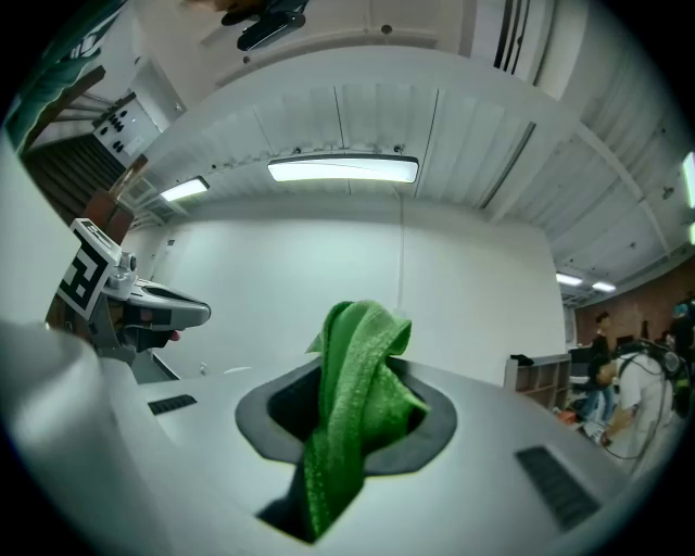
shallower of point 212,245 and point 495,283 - point 495,283
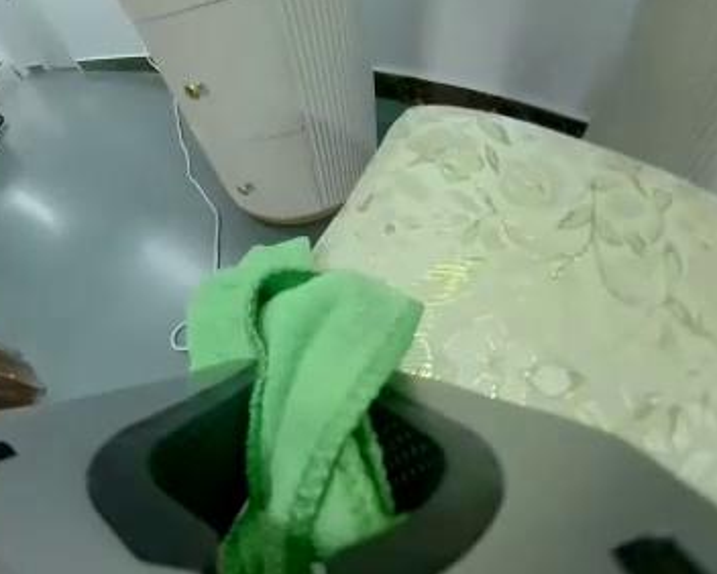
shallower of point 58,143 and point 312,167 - point 312,167
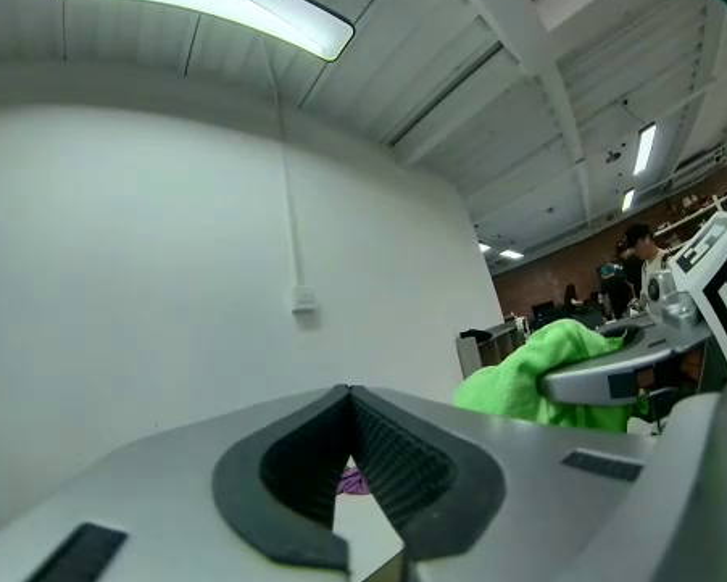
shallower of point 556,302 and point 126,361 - point 126,361
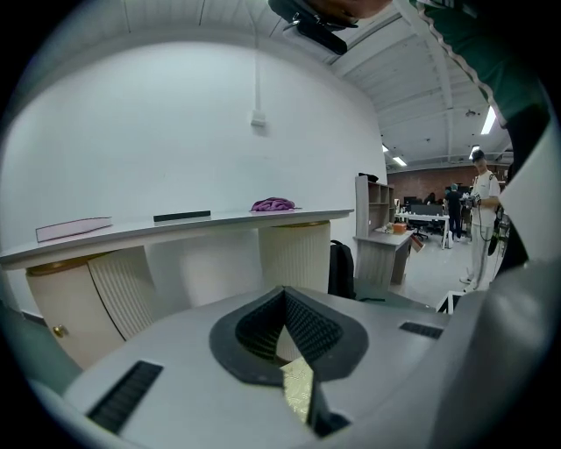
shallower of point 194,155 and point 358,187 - point 194,155
